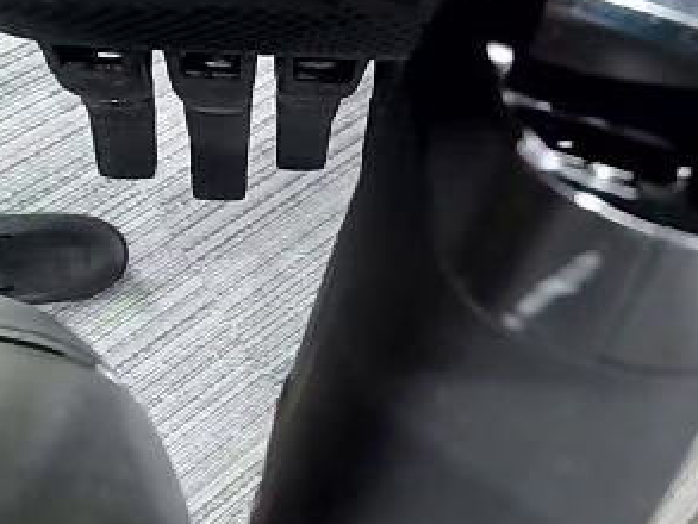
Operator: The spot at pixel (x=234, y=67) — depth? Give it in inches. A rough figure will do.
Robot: About 5in
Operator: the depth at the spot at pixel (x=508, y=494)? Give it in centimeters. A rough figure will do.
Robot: About 7cm
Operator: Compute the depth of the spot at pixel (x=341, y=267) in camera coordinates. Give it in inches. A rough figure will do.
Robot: About 3in
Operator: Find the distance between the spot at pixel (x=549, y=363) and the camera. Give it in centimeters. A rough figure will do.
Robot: About 6cm
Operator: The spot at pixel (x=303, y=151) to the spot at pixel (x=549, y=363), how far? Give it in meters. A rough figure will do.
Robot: About 0.13m
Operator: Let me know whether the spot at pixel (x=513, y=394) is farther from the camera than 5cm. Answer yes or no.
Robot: Yes
